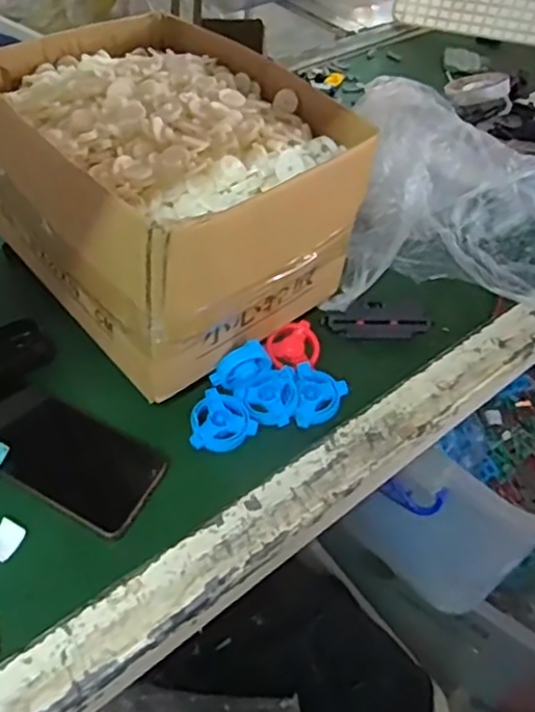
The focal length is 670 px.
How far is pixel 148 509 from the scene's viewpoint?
1.737 ft

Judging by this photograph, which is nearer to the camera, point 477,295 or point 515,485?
point 477,295

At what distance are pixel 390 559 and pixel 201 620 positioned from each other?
452mm

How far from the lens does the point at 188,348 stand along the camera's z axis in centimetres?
52.4

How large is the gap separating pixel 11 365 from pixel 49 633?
8.78 inches

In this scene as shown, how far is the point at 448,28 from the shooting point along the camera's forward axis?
1.107 metres

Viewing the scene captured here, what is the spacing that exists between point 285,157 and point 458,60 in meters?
0.697

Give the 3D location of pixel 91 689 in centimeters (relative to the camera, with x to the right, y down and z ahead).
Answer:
(-11.0, 20.3, 44.0)

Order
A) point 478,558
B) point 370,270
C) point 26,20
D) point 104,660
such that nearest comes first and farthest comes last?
point 104,660 < point 370,270 < point 478,558 < point 26,20

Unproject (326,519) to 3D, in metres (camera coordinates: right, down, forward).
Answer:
(0.043, 0.121, 0.533)

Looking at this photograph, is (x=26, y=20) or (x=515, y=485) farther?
(x=26, y=20)

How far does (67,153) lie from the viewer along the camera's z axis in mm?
504

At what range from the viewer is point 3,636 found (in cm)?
46.8

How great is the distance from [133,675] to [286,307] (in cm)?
30.2

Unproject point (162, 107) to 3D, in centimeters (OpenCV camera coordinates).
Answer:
(-9.0, -21.3, 54.2)

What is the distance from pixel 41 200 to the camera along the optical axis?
0.526 meters

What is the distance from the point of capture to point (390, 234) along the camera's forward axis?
714mm

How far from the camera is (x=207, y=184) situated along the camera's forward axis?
1.634ft

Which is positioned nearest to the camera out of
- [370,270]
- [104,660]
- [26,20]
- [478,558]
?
[104,660]

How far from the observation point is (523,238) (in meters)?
0.724

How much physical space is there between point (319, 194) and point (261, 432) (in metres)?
0.201

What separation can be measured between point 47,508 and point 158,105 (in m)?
0.337

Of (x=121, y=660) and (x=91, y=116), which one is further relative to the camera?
(x=91, y=116)
